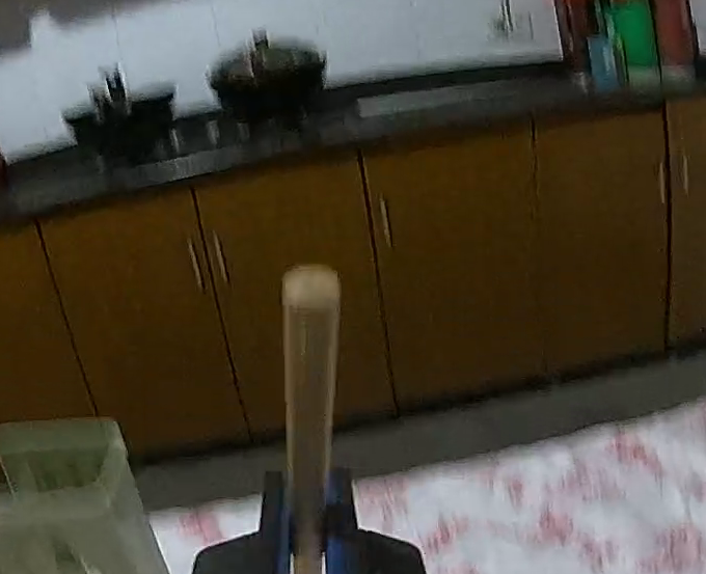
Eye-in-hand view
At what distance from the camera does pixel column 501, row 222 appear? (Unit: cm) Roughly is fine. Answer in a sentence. Looking through the camera, pixel column 501, row 222 is about 150 centimeters away.
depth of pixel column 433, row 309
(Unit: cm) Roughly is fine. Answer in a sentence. The depth of pixel column 433, row 309 is 156 centimeters.
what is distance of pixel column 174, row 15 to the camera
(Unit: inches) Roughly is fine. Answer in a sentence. The distance between the lens and pixel column 174, row 15 is 70 inches.
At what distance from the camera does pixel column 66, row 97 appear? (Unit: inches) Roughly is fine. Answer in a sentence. The range from the camera to pixel column 66, row 97 is 71 inches.
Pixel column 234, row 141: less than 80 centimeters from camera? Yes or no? no
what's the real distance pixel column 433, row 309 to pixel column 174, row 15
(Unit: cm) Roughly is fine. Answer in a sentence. Between pixel column 433, row 309 and pixel column 174, row 15, the distance is 117 centimeters.
